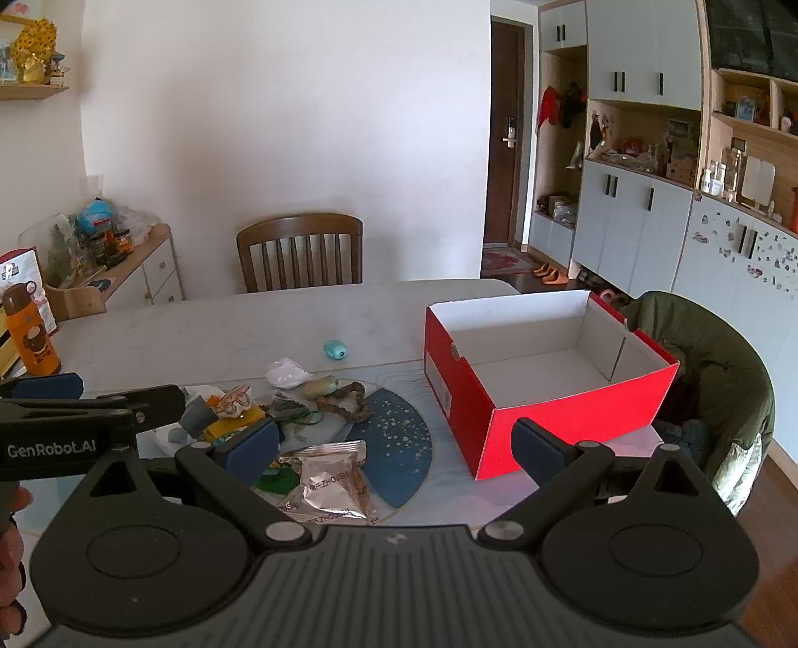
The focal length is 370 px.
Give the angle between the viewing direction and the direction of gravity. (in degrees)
59
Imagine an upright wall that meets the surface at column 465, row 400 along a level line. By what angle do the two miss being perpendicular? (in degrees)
89
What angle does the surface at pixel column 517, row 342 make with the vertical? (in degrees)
5
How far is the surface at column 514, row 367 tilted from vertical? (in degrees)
89
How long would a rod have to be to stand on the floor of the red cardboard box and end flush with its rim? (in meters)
0.107
